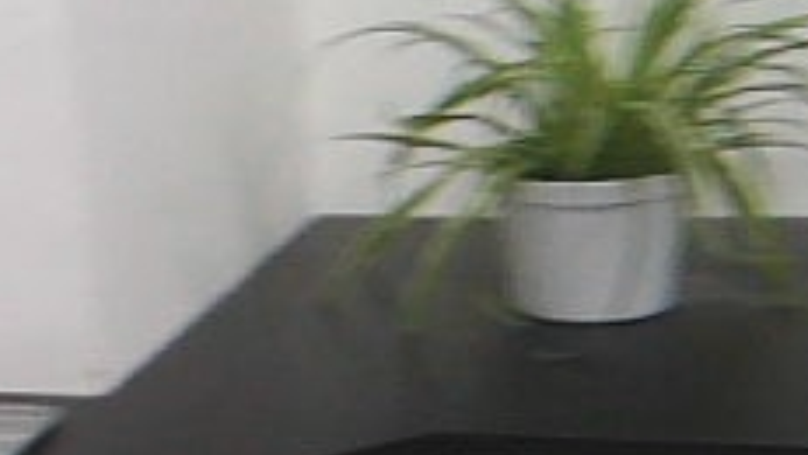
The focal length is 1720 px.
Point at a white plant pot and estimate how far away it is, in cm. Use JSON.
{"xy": [596, 250], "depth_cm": 146.8}
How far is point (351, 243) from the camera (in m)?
1.823
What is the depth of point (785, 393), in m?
1.295
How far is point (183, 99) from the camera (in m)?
1.545
